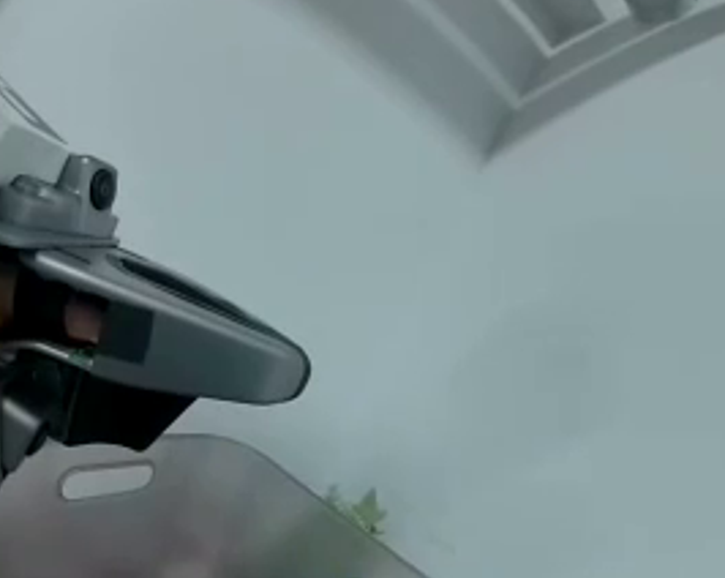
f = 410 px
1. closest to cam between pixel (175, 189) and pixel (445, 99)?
pixel (175, 189)
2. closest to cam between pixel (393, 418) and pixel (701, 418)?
pixel (701, 418)
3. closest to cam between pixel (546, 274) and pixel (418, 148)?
pixel (546, 274)
